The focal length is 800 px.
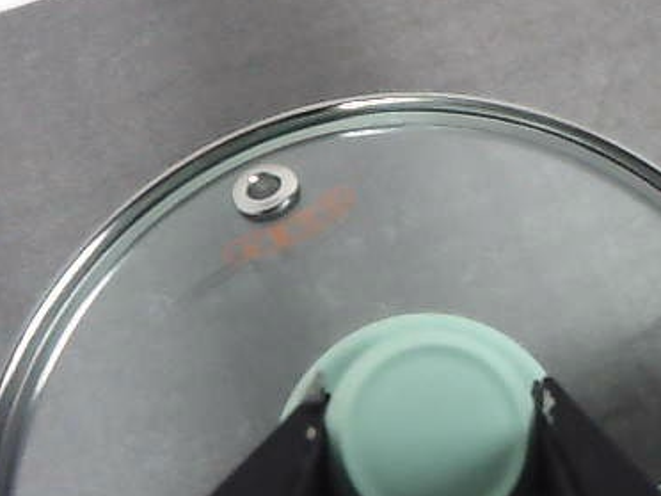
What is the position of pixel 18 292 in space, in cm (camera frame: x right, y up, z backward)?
(-15.1, -2.1, -42.0)

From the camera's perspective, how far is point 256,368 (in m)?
0.183

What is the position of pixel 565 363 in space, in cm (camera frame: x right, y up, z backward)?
(10.5, -5.2, -35.4)

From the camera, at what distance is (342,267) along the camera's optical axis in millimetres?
183

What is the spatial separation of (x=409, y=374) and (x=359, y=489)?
16 mm

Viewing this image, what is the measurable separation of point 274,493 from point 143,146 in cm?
37.4

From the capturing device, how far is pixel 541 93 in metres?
0.437

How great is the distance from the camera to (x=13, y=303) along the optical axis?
1.372 feet

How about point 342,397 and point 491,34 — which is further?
point 491,34

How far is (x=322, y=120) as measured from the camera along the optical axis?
0.571ft

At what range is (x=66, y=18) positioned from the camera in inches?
18.95

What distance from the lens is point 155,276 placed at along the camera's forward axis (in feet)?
0.565

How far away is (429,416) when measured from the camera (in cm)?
10.7

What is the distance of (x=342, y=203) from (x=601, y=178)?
0.187ft

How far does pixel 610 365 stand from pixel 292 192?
0.232m

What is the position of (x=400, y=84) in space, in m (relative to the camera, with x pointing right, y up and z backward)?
(0.039, 0.092, -0.447)

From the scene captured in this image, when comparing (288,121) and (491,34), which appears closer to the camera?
(288,121)

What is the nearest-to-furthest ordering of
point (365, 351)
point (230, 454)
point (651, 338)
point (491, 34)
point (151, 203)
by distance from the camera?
point (365, 351) < point (151, 203) < point (230, 454) < point (651, 338) < point (491, 34)

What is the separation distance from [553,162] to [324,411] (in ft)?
0.290

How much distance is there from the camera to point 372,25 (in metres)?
0.463

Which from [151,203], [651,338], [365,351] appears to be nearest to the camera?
[365,351]

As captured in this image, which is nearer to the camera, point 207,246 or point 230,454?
point 207,246

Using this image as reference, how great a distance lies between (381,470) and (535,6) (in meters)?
0.410
